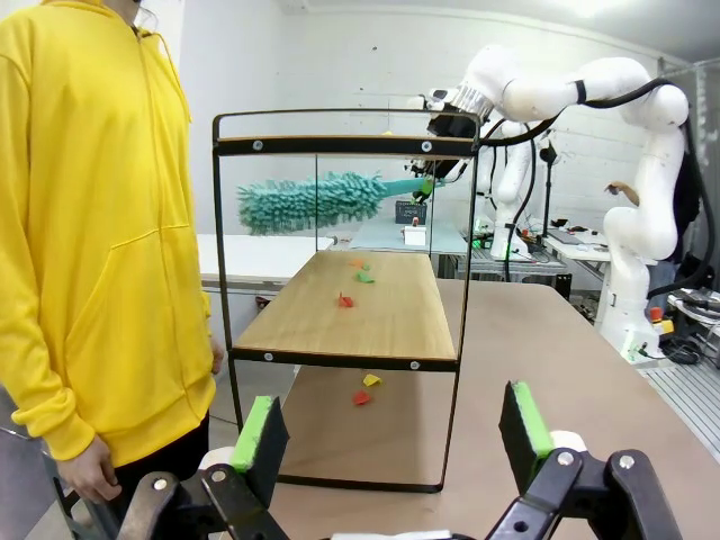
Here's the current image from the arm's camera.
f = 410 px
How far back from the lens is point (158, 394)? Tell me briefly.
Estimated at 49.2 centimeters.

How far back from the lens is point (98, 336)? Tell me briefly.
Estimated at 40.4 centimeters.

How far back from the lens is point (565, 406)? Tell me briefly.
Estimated at 52.2 centimeters.

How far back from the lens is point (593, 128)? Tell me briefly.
Estimated at 332.7 centimeters.

